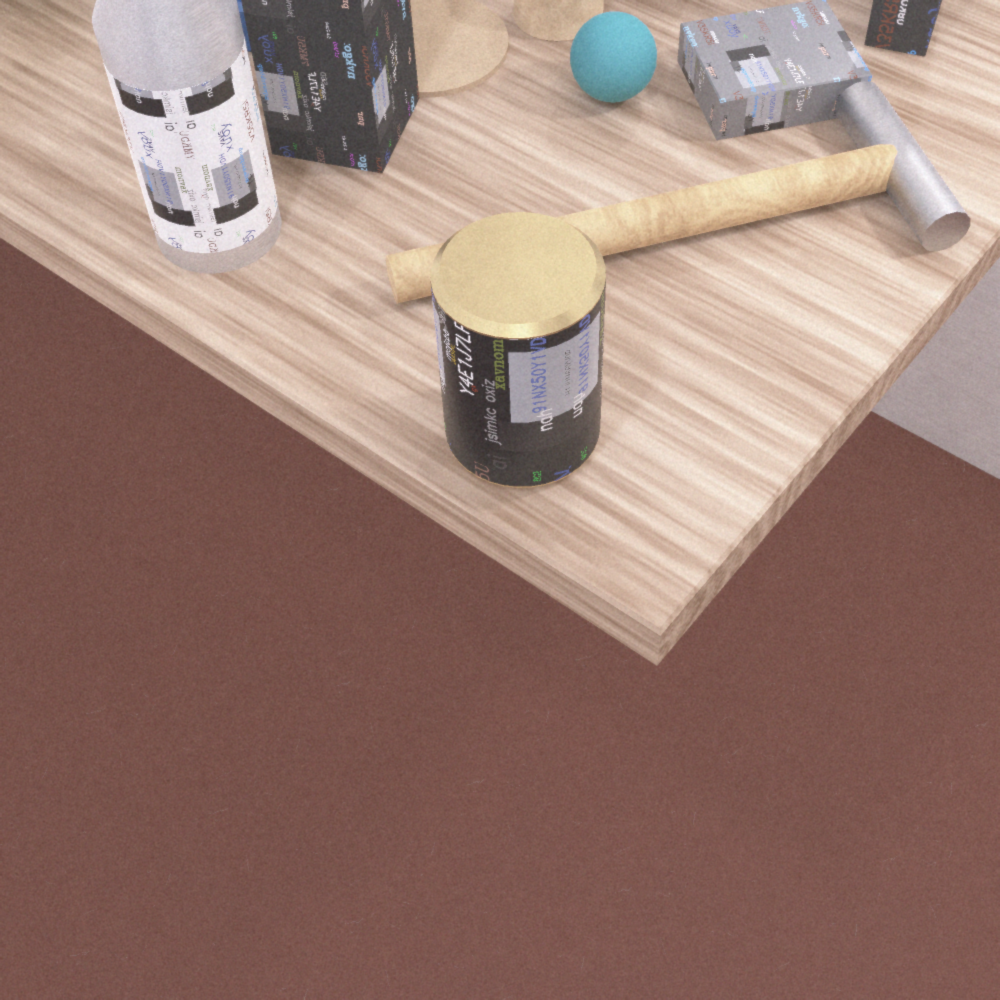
Prompt: What distance separates the can near (520,347) from the camera?
Response: 60.1 cm

Prompt: What's the camera's distance to the box near (769,67)?
Response: 81.6 cm

Prompt: depth from camera for the hammer near (765,195)
Response: 76.4 cm

Prompt: does the camera sit more than 40 cm from the ball near (613,56)
Response: Yes

Prompt: Work out how far the box near (769,67) is from the can near (520,347).
Response: 31.3 cm

Prompt: Point (529,22): less than 53 cm from camera?
Response: No

